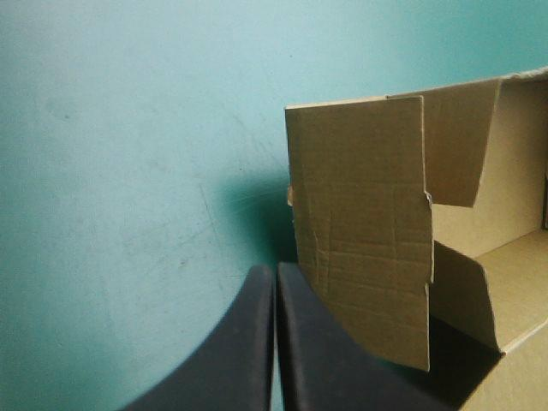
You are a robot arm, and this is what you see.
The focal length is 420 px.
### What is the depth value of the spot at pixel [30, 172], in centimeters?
30.5 cm

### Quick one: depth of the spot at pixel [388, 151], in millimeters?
216 mm

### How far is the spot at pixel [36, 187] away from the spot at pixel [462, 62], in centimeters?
55.6 cm

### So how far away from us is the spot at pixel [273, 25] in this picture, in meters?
0.467 m

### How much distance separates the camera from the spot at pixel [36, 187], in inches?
11.9 in

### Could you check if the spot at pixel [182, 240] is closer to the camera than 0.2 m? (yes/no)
no

